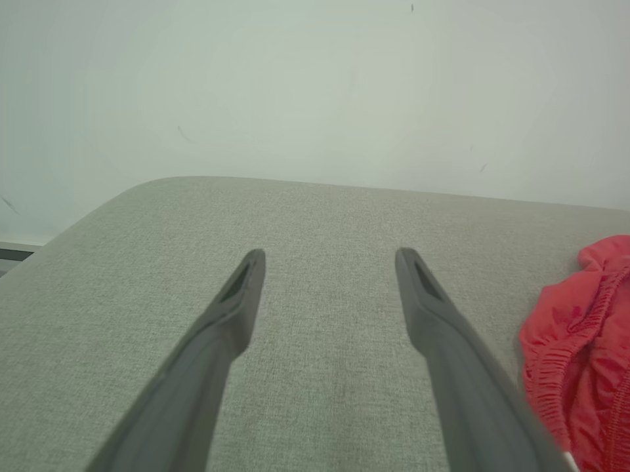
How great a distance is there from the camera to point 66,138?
2.127ft

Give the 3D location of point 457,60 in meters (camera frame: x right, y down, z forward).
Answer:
(0.237, -0.293, 0.525)

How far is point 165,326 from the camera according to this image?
23.0 centimetres

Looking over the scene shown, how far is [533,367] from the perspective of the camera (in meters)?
0.190

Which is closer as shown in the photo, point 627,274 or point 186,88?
point 627,274

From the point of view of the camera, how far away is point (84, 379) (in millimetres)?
198

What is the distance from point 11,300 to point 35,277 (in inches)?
1.20

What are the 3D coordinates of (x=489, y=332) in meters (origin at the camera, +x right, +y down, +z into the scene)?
(0.130, 0.071, 0.227)

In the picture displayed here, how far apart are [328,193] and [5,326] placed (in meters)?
0.352

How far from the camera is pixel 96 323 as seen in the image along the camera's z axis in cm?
23.5

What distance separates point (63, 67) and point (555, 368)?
82.8 cm

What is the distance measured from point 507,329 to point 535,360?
0.037m

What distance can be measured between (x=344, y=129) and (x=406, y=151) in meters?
0.125

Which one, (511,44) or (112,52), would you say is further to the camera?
(112,52)

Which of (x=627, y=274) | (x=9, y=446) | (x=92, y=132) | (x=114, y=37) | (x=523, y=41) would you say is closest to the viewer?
(x=9, y=446)

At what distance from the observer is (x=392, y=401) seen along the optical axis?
18.6 centimetres

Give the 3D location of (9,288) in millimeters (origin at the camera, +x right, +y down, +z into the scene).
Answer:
(-268, 46, 275)

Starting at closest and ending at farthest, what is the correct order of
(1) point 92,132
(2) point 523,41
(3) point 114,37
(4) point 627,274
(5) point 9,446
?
(5) point 9,446, (4) point 627,274, (2) point 523,41, (3) point 114,37, (1) point 92,132

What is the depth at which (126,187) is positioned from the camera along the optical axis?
2.254ft

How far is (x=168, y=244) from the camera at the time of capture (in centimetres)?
31.9

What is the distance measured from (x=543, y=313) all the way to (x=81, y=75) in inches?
30.90

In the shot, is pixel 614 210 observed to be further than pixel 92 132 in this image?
No

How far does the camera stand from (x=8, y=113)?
2.079 feet
